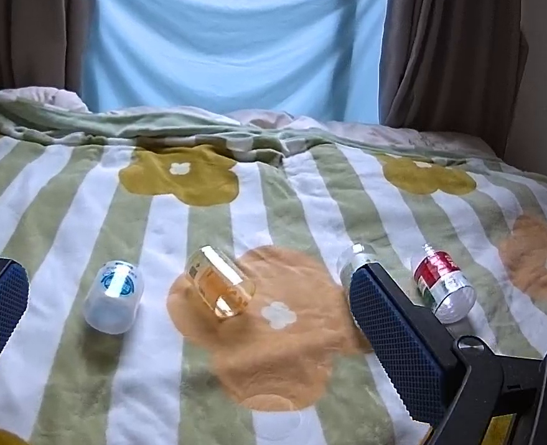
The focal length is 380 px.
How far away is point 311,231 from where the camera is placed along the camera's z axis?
0.66 meters

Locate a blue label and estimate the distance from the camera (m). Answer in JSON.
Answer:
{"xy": [113, 295], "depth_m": 0.383}

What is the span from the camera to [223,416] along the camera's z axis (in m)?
0.34

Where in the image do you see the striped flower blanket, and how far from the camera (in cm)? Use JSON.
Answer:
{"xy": [191, 426], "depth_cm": 32.6}

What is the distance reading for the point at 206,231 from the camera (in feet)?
2.03

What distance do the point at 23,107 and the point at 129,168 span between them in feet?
1.11

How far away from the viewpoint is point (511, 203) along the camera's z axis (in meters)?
0.73

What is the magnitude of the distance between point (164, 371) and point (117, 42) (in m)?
1.15

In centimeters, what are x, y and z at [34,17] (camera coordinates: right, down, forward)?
(-67.7, -58.3, 83.1)

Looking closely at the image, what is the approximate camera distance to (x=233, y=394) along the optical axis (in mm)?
371

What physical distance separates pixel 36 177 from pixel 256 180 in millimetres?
435

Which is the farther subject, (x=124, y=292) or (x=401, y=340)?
(x=124, y=292)

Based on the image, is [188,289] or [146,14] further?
[146,14]

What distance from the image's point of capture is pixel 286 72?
1.28 metres

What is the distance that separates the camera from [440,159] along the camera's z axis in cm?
101.0

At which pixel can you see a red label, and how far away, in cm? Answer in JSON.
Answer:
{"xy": [435, 265], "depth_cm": 51.4}

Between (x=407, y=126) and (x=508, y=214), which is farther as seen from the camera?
(x=407, y=126)

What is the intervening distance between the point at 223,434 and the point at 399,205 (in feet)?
1.78

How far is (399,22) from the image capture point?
1121mm

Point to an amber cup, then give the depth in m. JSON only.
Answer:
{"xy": [222, 289], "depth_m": 0.459}

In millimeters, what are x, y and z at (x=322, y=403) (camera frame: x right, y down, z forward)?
(59, 191, 373)
